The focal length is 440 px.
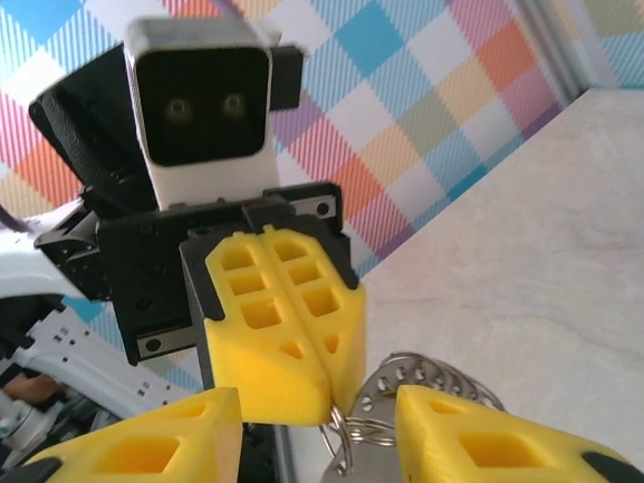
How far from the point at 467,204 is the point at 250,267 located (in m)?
0.655

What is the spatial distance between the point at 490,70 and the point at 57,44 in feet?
2.286

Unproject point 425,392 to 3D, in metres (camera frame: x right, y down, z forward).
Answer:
(0.020, 0.029, 0.085)

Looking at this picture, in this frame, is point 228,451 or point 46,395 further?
point 46,395

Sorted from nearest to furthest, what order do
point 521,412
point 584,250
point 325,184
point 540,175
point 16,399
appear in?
point 325,184
point 521,412
point 584,250
point 540,175
point 16,399

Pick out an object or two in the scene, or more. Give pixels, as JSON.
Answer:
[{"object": "keyring", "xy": [410, 374]}]

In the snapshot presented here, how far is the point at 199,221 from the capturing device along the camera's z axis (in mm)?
161

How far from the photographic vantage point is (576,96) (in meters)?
0.791

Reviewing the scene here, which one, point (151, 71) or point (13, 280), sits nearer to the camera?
point (151, 71)

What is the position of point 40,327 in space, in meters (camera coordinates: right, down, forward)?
(-0.287, 0.088, 0.435)

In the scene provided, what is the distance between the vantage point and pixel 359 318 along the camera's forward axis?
0.129 meters

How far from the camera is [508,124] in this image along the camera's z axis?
0.811 meters

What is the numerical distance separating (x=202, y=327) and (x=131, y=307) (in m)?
0.055

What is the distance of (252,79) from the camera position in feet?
0.465

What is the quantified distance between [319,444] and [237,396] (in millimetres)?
513

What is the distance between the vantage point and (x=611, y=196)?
0.540 metres

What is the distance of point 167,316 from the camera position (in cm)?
17.2

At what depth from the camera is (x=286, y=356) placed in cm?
11.4
